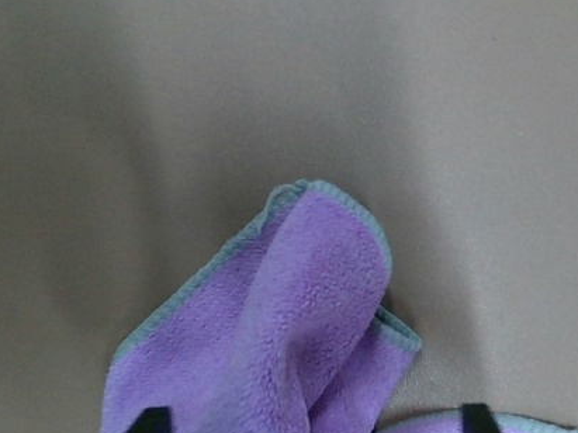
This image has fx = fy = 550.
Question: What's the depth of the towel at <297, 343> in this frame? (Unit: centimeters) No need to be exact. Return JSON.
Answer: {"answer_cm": 16}

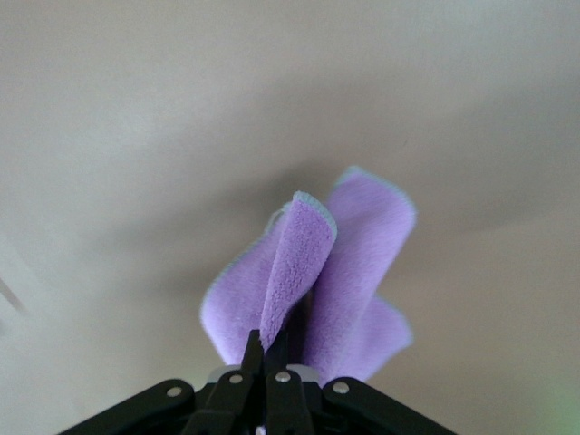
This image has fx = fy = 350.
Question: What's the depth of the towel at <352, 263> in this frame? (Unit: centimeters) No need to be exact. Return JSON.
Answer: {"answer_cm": 18}

